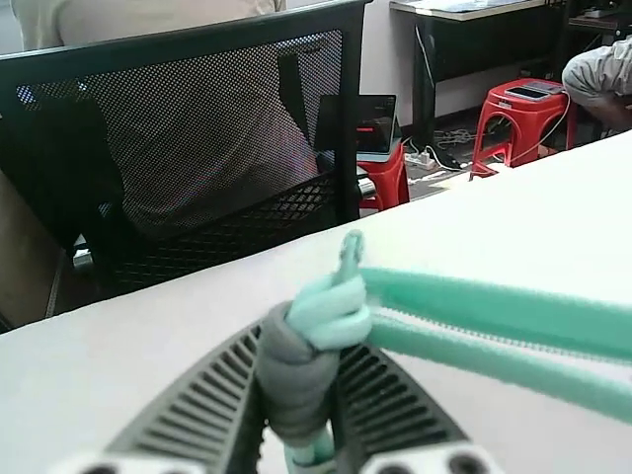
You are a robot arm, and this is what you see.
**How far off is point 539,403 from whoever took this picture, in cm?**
28.4 cm

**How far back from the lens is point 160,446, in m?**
0.079 m

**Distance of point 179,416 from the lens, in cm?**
8.6 cm

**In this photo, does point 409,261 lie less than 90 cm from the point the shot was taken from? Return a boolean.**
true

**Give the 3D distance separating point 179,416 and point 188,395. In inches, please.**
0.2 in

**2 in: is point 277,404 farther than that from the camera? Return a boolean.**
true

